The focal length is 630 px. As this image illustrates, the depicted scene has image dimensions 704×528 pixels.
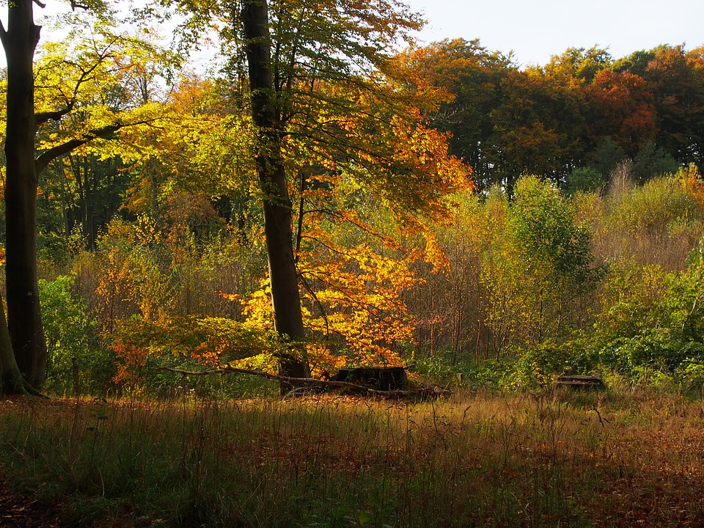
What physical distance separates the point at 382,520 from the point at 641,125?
51364 mm

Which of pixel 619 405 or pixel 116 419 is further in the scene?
pixel 619 405

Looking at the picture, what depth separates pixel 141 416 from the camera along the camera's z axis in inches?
242

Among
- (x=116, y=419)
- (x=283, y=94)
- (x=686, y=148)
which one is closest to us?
(x=116, y=419)

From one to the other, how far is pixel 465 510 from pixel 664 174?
39.4m

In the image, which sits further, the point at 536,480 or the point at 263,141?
the point at 263,141

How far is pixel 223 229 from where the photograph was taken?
29039 mm

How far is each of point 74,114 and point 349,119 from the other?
5.51 meters

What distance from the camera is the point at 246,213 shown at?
18.1m

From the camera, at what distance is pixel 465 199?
26365mm

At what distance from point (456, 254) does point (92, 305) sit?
13095mm

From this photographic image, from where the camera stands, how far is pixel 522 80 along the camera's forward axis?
47.5 metres

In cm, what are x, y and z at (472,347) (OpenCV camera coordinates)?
(423, 293, 2248)

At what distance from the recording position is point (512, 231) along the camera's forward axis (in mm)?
21265

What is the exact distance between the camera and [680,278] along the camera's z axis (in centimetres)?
1712

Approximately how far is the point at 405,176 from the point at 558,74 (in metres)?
43.4

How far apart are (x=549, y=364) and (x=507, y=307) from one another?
6533mm

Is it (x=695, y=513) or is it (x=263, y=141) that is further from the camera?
(x=263, y=141)

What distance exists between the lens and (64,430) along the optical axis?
221 inches

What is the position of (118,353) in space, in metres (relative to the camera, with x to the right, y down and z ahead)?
(-4.82, 1.85, 12.85)

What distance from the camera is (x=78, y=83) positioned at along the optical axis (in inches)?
464

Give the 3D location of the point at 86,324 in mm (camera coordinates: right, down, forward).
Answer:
(-7284, 1662, 17061)

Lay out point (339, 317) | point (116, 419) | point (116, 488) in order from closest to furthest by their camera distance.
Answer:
1. point (116, 488)
2. point (116, 419)
3. point (339, 317)
